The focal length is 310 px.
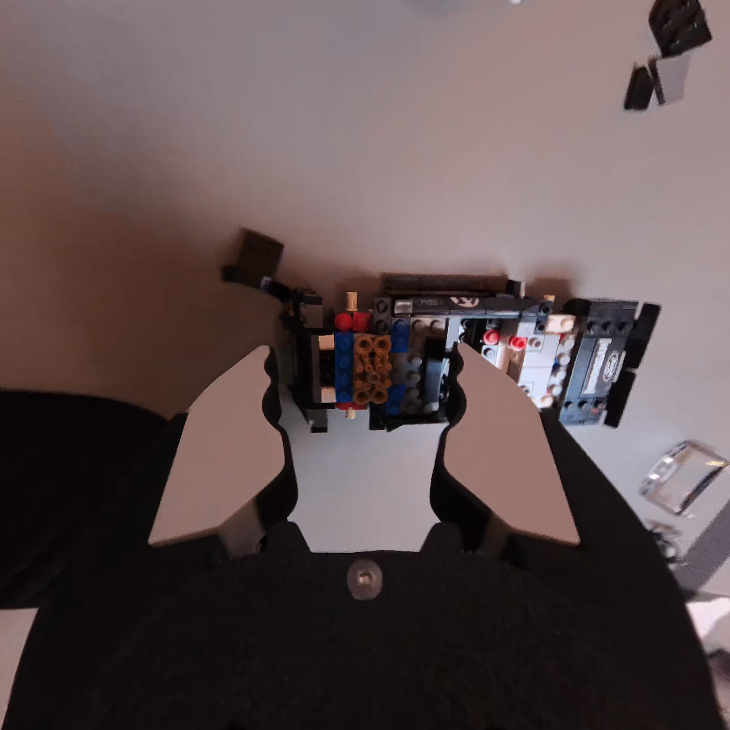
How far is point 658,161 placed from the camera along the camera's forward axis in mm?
143

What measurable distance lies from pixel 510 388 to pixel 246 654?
0.295 ft

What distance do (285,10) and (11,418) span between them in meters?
0.202

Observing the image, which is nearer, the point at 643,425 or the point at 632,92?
the point at 632,92

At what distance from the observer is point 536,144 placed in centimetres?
13.5

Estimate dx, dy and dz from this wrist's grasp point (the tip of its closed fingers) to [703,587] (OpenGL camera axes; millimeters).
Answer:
(300, -206, -127)

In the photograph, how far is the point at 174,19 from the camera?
10.8 centimetres

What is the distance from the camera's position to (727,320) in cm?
17.7

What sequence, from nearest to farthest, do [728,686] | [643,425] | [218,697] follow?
[218,697], [643,425], [728,686]

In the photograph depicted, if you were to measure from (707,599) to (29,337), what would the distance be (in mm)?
527

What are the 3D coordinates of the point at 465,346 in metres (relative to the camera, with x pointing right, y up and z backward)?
(0.040, 0.007, -0.121)

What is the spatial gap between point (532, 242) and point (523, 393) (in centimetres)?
9.3

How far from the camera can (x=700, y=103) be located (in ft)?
0.447

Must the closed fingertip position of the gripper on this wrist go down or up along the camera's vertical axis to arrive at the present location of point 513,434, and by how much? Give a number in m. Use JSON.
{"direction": "down", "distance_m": 0.027}

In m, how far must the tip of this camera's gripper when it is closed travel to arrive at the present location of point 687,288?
0.181

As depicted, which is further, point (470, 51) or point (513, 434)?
point (470, 51)

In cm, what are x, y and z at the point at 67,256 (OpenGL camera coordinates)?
(-12.7, 4.6, -13.0)

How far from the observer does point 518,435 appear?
81mm

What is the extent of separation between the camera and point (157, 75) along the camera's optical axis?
11.3 cm

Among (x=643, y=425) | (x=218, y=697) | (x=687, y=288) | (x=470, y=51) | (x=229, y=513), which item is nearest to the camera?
(x=218, y=697)

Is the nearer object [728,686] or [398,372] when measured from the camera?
[398,372]

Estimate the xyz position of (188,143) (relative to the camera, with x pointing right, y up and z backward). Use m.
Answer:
(-0.070, 0.088, -0.121)

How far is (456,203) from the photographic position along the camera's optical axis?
0.459 feet

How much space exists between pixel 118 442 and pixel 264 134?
0.498 ft

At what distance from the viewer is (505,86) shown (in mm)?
126

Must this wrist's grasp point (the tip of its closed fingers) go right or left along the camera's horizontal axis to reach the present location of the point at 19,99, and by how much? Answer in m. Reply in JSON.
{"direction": "left", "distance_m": 0.125}

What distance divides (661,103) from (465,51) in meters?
0.091
